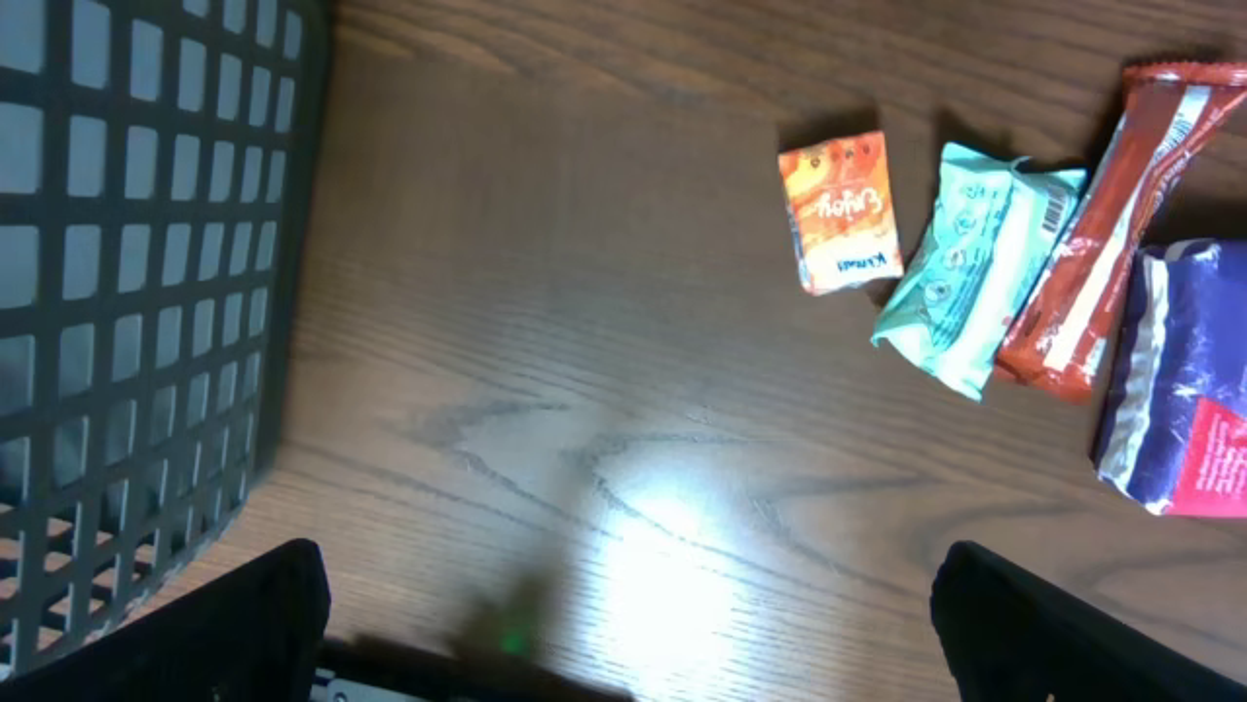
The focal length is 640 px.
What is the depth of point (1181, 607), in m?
0.369
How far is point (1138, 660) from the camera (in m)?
0.061
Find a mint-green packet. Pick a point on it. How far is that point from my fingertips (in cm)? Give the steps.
Where the fingertips would meet: at (621, 575), depth ≈ 9.5 cm
Mint-green packet: at (1002, 213), depth ≈ 30.4 cm
Ahead = object depth - fingertip depth = 30.4 - 9.5 = 20.9 cm
Right of the fingertips ≈ 18.2 cm
Down from the fingertips ≈ -10.1 cm
Straight-line distance = sqrt(ahead^2 + right^2 + down^2) = sqrt(20.9^2 + 18.2^2 + (-10.1)^2) = 29.5 cm
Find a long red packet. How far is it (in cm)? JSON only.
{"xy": [1183, 96], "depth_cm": 29.7}
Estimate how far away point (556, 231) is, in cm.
36.8
